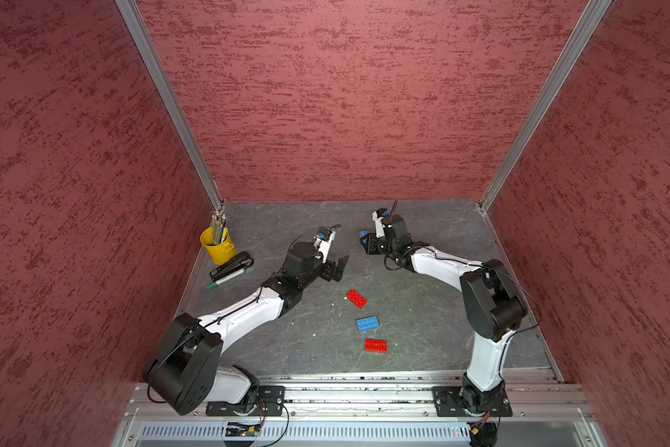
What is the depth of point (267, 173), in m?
1.147
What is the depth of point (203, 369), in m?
0.422
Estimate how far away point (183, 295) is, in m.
1.009
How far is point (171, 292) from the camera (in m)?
0.938
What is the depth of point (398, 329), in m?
0.883
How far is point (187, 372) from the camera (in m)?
0.424
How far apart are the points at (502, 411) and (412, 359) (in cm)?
24.4
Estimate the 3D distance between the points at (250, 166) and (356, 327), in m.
0.736
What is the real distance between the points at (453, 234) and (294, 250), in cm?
74.3
